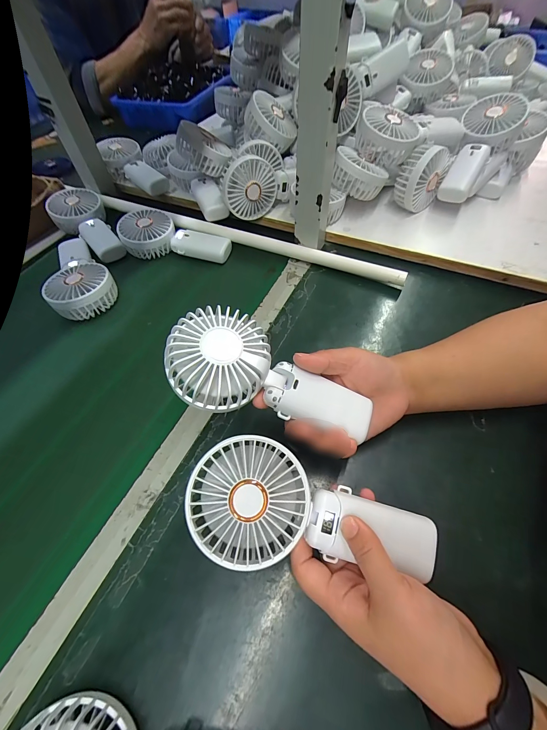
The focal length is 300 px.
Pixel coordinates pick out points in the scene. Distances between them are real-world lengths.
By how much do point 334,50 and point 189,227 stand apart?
1.026 ft

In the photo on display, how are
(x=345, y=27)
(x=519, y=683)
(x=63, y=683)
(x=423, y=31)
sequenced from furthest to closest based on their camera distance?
(x=423, y=31)
(x=345, y=27)
(x=63, y=683)
(x=519, y=683)

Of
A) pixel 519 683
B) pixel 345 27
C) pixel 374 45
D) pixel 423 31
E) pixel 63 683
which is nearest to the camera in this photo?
pixel 519 683

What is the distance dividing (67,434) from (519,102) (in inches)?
30.72

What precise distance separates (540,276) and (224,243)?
453mm

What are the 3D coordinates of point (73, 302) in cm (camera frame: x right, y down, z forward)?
(-26.1, -8.2, 39.2)

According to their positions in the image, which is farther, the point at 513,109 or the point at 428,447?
the point at 513,109

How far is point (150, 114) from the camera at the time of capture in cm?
74.1

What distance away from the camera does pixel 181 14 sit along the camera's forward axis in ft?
2.370

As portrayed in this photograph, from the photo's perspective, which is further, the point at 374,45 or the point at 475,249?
the point at 374,45

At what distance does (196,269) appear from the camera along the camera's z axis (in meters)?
0.487

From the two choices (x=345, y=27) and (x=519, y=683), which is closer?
(x=519, y=683)

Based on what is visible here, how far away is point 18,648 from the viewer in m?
0.231

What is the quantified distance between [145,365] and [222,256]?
0.211 meters

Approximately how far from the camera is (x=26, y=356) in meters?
0.401

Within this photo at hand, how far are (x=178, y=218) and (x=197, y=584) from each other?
514mm

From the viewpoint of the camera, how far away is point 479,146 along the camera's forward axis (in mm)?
464

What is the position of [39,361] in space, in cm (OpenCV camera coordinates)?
(-31.0, -0.4, 39.8)

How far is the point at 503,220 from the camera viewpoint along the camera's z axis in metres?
0.484

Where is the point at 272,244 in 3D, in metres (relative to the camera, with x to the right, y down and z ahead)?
(-0.002, -0.189, 0.472)

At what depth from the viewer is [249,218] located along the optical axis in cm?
49.5

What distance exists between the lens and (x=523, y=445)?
310mm

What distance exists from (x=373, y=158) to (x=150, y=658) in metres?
0.612
